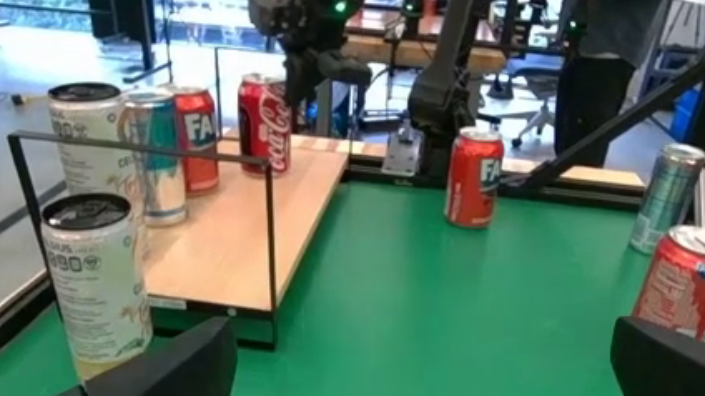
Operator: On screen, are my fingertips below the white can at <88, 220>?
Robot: yes
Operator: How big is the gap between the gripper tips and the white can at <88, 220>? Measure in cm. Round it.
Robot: approximately 31 centimetres
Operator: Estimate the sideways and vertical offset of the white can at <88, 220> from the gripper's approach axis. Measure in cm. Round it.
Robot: left: 20 centimetres, down: 5 centimetres
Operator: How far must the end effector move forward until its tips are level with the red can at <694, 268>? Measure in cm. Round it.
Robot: approximately 31 centimetres
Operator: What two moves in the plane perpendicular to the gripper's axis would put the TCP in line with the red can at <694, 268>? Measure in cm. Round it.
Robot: right: 25 centimetres, down: 11 centimetres
